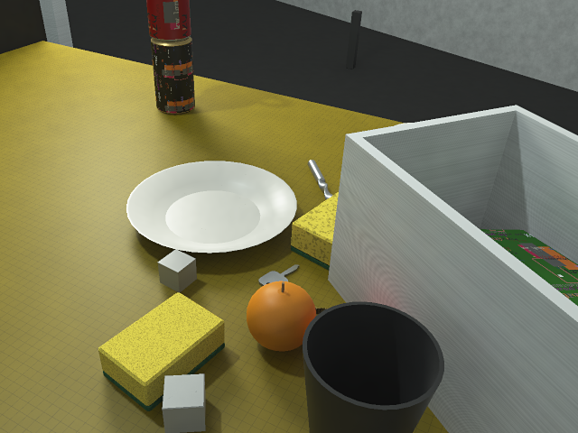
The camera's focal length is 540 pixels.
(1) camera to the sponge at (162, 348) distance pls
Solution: 44.5 cm
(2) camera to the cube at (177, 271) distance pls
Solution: 53.7 cm
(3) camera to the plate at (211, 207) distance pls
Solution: 67.8 cm
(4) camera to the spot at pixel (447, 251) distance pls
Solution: 39.1 cm
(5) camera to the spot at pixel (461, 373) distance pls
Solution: 40.5 cm
